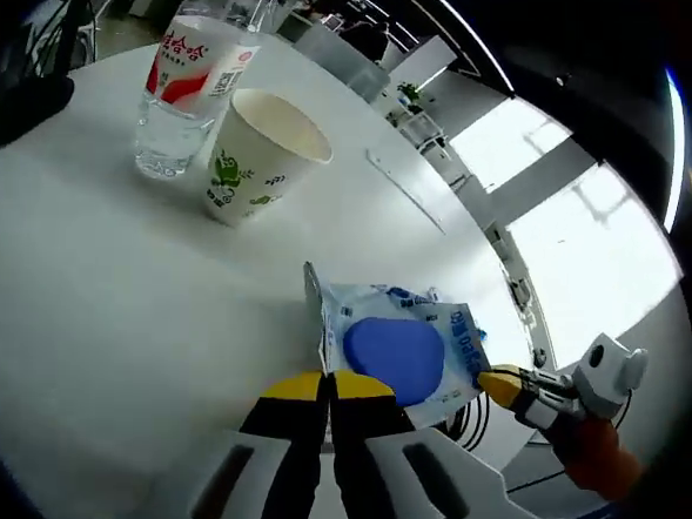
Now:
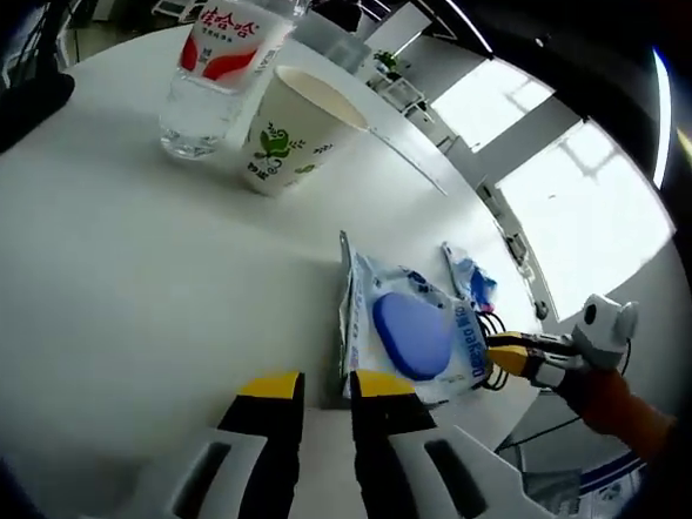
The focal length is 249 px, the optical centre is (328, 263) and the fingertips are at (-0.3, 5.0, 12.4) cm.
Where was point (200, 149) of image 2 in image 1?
[171, 170]
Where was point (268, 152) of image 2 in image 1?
[222, 179]
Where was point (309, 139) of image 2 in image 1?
[258, 169]
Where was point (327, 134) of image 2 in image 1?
[277, 165]
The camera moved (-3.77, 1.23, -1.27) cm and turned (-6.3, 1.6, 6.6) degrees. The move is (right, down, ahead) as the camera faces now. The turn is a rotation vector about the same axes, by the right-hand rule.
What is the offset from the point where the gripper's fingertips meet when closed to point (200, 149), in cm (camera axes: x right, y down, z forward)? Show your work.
Same point in image 1: (171, 170)
Lens distortion: too large to triangulate
Depth ≈ 14.2 cm
Right of the camera ≈ -8.8 cm
Down from the camera ≈ -7.9 cm
Offset = (right, down, depth) - fingertips = (-8.8, -7.9, 14.2) - (-0.3, 5.0, 12.4) = (-8.5, -12.9, 1.8) cm
If I closed now, would that point be between the fingertips? no
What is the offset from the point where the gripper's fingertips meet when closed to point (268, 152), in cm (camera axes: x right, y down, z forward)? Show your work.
Same point in image 1: (222, 179)
Lens distortion: too large to triangulate
Depth ≈ 14.2 cm
Right of the camera ≈ -3.7 cm
Down from the camera ≈ -7.0 cm
Offset = (right, down, depth) - fingertips = (-3.7, -7.0, 14.2) - (-0.3, 5.0, 12.4) = (-3.4, -12.0, 1.8) cm
If I closed now, would that point be between the fingertips? no
